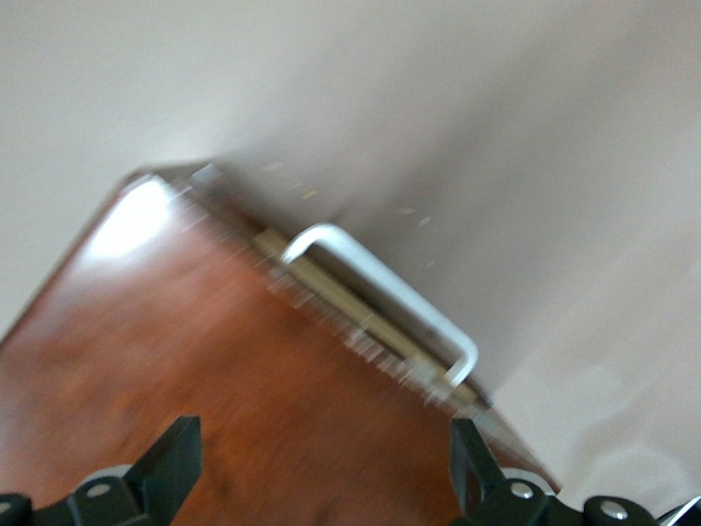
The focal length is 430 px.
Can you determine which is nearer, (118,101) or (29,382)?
(29,382)

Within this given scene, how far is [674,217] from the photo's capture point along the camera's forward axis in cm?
49.8

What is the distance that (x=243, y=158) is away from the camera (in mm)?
403

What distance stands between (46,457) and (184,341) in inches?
3.92

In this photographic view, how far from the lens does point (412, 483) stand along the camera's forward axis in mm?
276

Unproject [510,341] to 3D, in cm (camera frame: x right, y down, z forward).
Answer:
(18.7, 8.8, 50.4)

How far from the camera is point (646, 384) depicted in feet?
1.824

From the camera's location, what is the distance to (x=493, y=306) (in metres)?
0.489

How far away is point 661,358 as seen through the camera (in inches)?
21.61

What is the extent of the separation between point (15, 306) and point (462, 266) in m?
0.452

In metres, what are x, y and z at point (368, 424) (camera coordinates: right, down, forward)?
(0.009, 0.096, 0.258)

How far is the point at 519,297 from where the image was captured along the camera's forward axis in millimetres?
491

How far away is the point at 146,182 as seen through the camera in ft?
0.682

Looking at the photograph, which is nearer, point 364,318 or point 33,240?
point 364,318

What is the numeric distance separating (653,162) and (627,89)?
90 mm

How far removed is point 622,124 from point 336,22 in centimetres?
32.4

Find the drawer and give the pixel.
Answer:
(362, 318)

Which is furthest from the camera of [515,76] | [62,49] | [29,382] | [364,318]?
[515,76]
